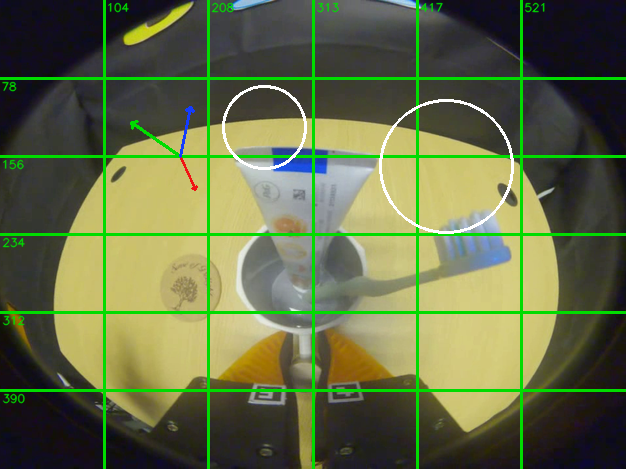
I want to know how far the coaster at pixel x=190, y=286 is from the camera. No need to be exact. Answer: 8 inches
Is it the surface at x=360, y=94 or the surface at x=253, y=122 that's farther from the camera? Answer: The surface at x=253, y=122
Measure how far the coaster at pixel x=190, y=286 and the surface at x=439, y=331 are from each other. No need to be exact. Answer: 12 inches
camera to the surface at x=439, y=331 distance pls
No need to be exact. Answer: 7 inches
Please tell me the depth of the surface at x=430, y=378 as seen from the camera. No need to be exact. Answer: 6 inches
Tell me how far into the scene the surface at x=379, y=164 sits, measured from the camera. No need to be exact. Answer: 12 inches
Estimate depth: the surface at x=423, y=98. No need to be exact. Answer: 11 inches
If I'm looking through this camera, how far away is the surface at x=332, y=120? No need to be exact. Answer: 15 inches
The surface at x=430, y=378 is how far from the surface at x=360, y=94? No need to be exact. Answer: 21 inches
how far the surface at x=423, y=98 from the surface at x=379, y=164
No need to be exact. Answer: 9 inches
